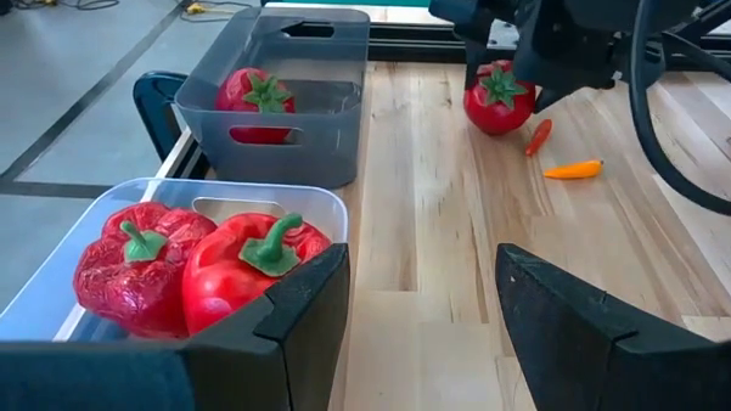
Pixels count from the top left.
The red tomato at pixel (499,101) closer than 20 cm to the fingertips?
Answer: no
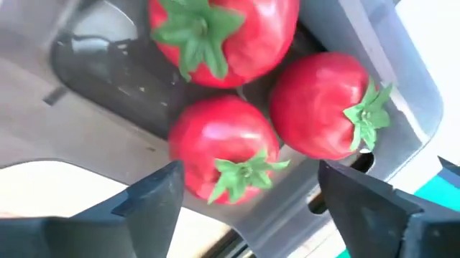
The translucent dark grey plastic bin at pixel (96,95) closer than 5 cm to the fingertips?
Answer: no
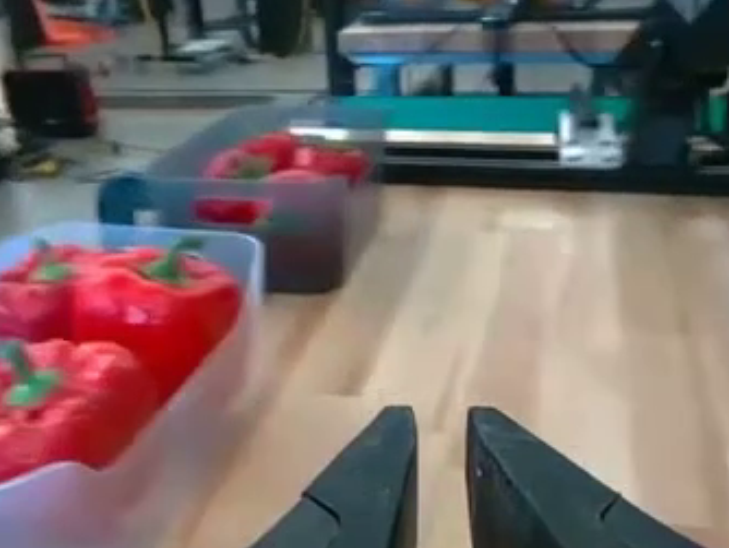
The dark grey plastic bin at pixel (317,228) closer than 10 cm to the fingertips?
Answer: no
